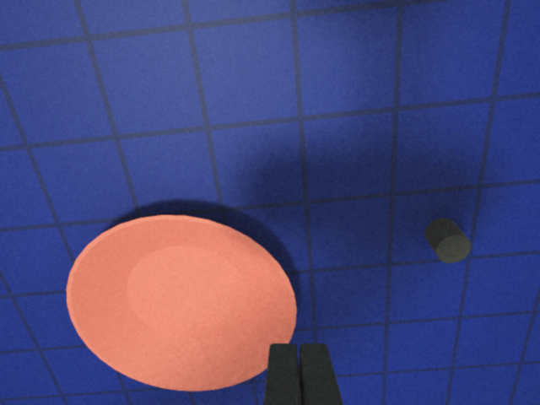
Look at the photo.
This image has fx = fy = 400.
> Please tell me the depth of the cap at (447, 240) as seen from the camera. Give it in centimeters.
It's about 25cm away.
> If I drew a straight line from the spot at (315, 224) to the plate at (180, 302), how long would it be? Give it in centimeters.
Roughly 12cm.
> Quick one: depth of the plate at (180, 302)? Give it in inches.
It's 12in away.
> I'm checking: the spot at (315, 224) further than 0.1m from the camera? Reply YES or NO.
YES.
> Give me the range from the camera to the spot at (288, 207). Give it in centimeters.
It's 27cm away.
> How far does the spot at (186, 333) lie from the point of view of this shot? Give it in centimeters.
It's roughly 32cm from the lens.
